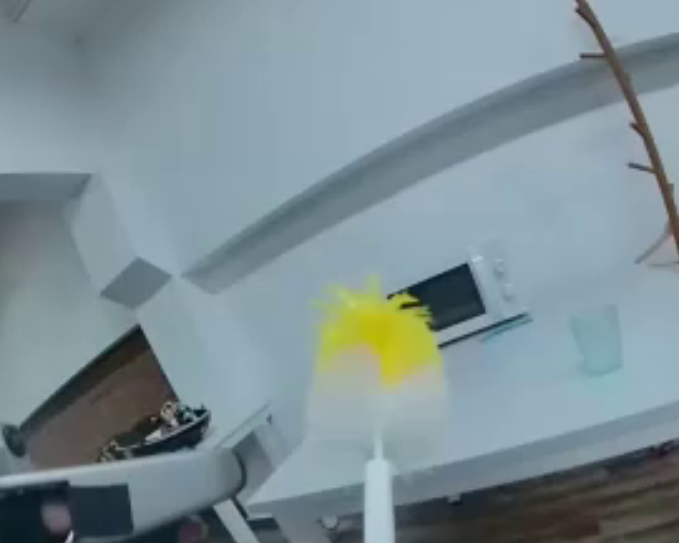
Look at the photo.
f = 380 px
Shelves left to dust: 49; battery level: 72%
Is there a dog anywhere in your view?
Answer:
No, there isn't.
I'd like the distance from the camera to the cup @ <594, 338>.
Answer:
0.49 metres.
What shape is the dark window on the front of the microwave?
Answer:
Rectangular
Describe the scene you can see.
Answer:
A fluffy yellow and white duster on a white handle is in front of you, in a tilted view of a mostly white room. Behind it, a microwave and a pale translucent cup sit on a white surface, with a wooden branch-like stand at the right. A dark container holding mixed items is at the lower left, and some wooden flooring shows at the lower right.
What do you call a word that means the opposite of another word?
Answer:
A word that means the opposite of another is called an antonym.
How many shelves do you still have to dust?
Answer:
There are 49 shelves left to dust.
